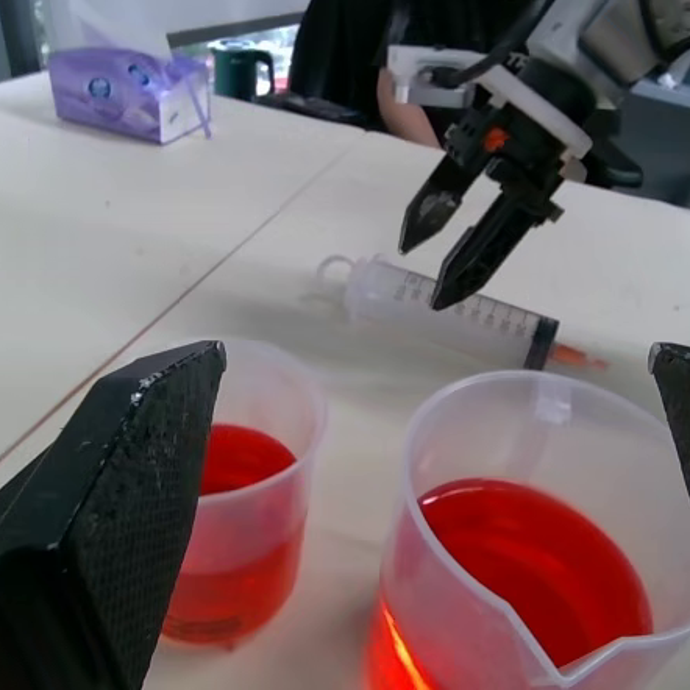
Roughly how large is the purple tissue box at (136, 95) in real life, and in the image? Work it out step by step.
Actual size ≈ 15.6 cm
Edges: (52, 84), (210, 105)
Apparent size = √((210 − 52)² + (105 − 84)²) = 159 px
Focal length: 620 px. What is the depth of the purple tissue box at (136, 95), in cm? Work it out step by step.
Depth = focal length × actual size / apparent size = 620 × 15.6 / 159 = 60.8 cm
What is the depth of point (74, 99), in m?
0.62
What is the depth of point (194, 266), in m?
0.44
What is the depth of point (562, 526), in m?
0.23
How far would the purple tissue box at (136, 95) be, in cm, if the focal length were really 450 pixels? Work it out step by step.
Depth = focal length × actual size / apparent size = 450 × 15.6 / 159 = 44.2 cm
